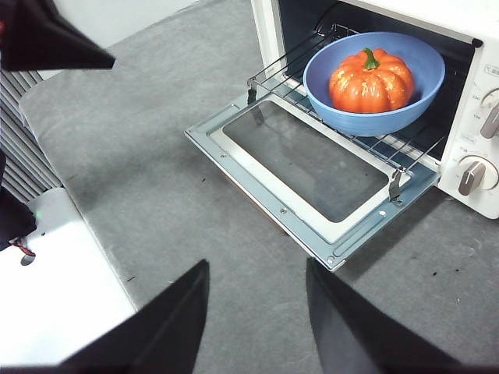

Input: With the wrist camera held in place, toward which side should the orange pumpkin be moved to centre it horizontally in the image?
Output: Left
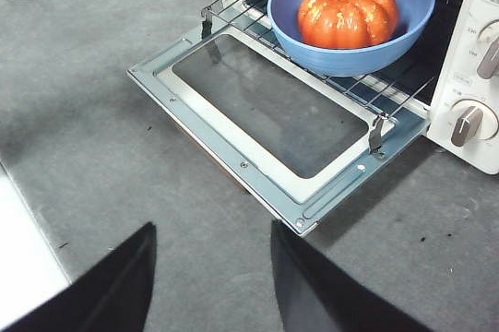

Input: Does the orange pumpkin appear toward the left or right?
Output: Right
